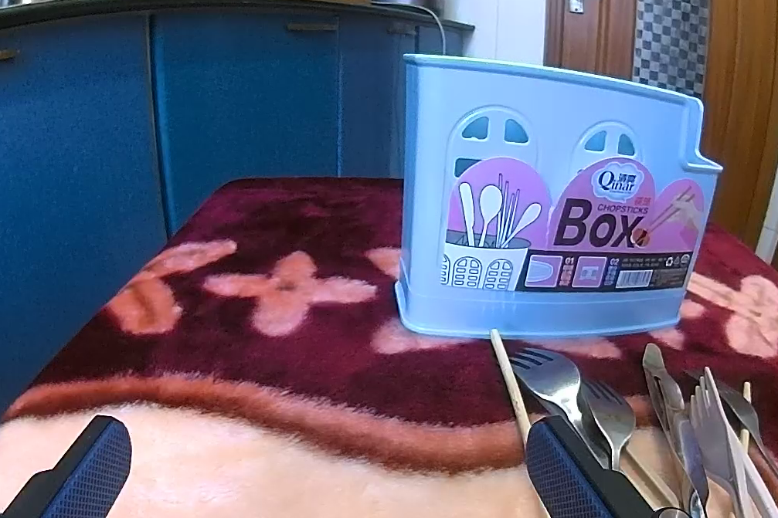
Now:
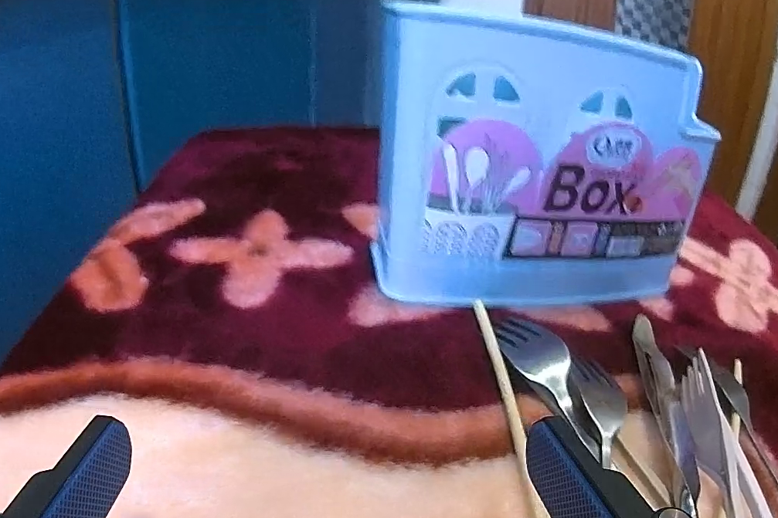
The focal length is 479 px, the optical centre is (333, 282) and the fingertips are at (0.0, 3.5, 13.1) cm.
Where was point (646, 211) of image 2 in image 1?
[653, 243]
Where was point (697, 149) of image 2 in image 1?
[699, 181]
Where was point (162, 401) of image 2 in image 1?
[193, 411]
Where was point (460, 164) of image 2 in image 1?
[475, 201]
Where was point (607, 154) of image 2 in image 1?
[612, 188]
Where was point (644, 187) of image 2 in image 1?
[650, 220]
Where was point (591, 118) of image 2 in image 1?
[595, 155]
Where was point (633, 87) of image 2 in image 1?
[635, 124]
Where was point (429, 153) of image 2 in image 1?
[447, 191]
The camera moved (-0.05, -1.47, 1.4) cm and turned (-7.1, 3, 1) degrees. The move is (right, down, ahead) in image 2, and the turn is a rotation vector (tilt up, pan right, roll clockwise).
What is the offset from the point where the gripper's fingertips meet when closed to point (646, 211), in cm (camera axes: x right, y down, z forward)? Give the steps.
Match in image 1: (653, 243)
Lens distortion: too large to triangulate
Estimated depth ≈ 21.1 cm
Right of the camera ≈ 16.5 cm
Down from the camera ≈ -3.8 cm
From the fingertips = (right, down, depth) - fingertips = (16.5, -3.8, 21.1) - (0.0, 3.5, 13.1) = (16.5, -7.3, 8.0) cm
Is that point where the fingertips would close? no
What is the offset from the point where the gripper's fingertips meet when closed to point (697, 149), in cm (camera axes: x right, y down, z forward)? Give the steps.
Match in image 1: (699, 181)
Lens distortion: too large to triangulate
Estimated depth ≈ 19.3 cm
Right of the camera ≈ 19.4 cm
Down from the camera ≈ -7.1 cm
From the fingertips = (right, down, depth) - fingertips = (19.4, -7.1, 19.3) - (0.0, 3.5, 13.1) = (19.4, -10.6, 6.2) cm
Is that point where the fingertips would close? no
